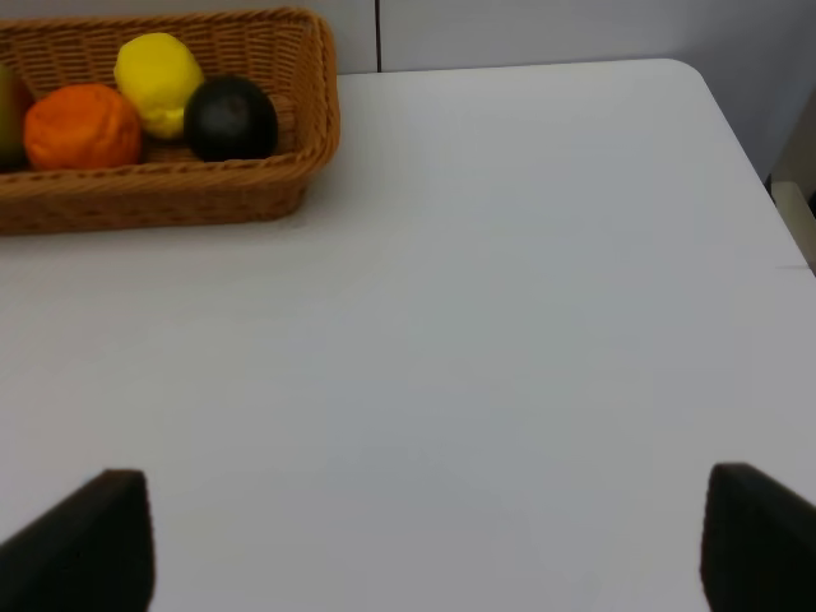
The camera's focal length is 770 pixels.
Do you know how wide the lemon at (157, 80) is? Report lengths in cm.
5.5 centimeters
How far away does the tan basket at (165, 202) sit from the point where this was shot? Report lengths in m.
0.497 meters
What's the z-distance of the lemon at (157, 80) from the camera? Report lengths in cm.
52.9 centimeters
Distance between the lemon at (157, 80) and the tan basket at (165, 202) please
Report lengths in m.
0.094 meters
